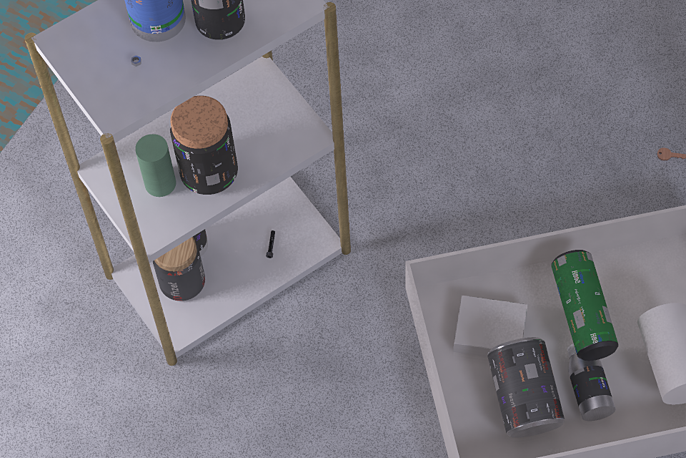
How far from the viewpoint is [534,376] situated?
81.62 inches

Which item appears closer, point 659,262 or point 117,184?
point 117,184

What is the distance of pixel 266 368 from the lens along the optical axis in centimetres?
218.8

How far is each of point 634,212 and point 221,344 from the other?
583mm

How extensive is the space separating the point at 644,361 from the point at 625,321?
0.196 ft

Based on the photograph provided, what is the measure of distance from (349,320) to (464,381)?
0.569ft

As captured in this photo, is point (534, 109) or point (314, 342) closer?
point (314, 342)

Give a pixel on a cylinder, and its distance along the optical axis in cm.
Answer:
(156, 164), 193.0 cm

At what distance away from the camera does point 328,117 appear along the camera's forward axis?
7.780ft

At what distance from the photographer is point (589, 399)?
6.906 ft

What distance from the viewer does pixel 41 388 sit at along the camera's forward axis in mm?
2185

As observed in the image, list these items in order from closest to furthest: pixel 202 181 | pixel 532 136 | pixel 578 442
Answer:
pixel 202 181, pixel 578 442, pixel 532 136

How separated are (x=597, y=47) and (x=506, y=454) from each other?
63.6 cm

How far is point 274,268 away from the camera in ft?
7.353

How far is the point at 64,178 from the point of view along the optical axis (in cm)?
233.7

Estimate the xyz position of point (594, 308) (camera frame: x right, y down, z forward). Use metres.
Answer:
(0.313, 0.098, 2.104)

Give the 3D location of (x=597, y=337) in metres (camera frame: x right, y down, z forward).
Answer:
(0.314, 0.134, 2.086)

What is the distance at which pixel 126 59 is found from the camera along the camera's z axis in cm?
176.7

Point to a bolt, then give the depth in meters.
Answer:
(269, 252), 2.243 meters
